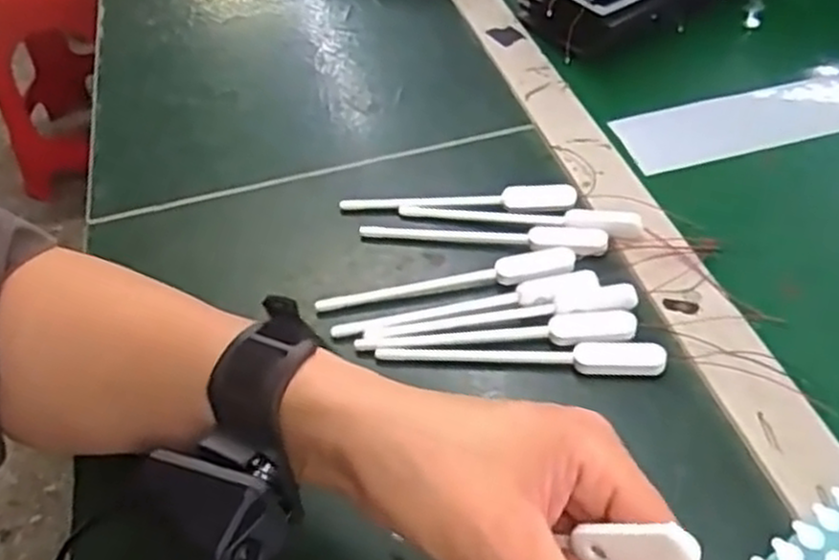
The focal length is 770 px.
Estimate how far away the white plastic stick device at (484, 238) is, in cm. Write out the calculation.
Opposite edges: (363, 226), (608, 244)
Actual size ~ 14.4 cm
Apparent size = sqrt((608 - 363)**2 + (244 - 226)**2) = 246 px
Depth = focal length * actual size / apparent size = 770 * 14.4 / 246 = 45.1 cm
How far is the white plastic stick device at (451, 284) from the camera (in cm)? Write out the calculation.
Opposite edges: (321, 313), (577, 256)
Actual size ~ 14.6 cm
Apparent size = sqrt((577 - 321)**2 + (313 - 256)**2) = 262 px
Depth = focal length * actual size / apparent size = 770 * 14.6 / 262 = 42.9 cm
